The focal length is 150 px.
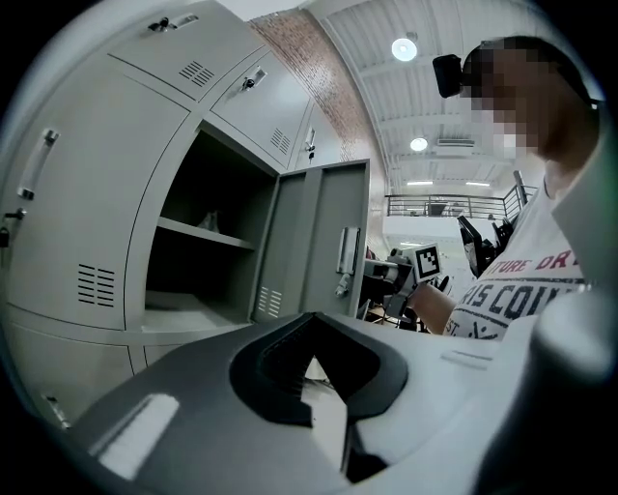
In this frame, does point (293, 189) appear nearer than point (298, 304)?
No

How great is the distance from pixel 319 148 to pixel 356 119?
9.315 feet

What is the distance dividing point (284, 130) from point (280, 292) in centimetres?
48.3

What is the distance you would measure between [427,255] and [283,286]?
0.304m

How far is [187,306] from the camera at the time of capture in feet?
1.033

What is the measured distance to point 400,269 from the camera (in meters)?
0.243

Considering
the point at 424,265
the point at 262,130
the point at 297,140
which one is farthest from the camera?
the point at 297,140

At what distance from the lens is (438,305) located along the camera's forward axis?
0.717 ft

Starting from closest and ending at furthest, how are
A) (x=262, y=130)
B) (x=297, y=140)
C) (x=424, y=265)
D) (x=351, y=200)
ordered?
1. (x=424, y=265)
2. (x=351, y=200)
3. (x=262, y=130)
4. (x=297, y=140)

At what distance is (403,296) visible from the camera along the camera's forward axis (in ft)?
0.763

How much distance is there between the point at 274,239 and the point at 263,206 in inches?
4.52

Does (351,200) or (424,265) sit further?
(351,200)

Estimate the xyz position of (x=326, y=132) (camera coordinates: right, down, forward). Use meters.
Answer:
(0.083, -0.549, 0.602)

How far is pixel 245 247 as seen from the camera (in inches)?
14.83

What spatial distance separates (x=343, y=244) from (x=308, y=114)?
57.7 cm

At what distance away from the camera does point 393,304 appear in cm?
24.2

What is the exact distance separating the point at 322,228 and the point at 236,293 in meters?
0.324

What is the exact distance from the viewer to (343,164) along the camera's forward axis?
302mm

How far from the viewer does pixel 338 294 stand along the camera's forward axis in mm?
250

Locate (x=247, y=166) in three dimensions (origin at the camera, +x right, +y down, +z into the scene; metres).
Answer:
(-0.175, -0.224, 0.364)

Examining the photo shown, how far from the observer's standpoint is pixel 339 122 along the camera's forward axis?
64.96 inches

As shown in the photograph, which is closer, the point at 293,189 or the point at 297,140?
the point at 293,189

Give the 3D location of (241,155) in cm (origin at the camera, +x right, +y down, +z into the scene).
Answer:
(-17.1, -22.9, 31.4)
